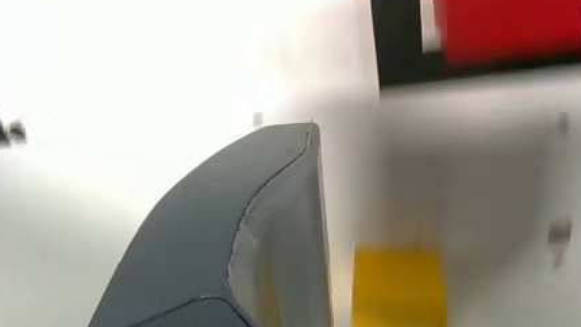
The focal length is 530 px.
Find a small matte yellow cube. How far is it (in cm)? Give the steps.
Position in the image: (400, 292)
Opposite edges: (352, 289), (445, 294)
Size in the image = √((445 − 352)² + (294 − 289)²) = 93 px
Physical size ≈ 4.1 cm
Distance from the camera = focal length × physical size / size in the image = 530 × 4.1 / 93 = 23.4 cm
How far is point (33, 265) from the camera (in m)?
0.278
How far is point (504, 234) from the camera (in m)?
0.243
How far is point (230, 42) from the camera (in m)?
0.209
